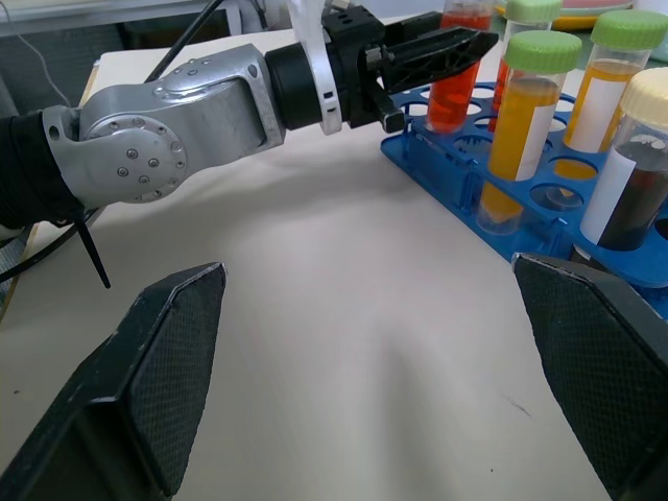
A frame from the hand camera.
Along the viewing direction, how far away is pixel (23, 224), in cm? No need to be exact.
Approximately 23 centimeters
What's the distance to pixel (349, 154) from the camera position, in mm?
Approximately 353 millimeters
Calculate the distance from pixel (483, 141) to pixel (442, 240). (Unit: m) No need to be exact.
Approximately 0.08 meters
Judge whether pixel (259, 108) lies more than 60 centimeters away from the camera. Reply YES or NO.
NO
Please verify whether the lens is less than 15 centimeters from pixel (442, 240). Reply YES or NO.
NO
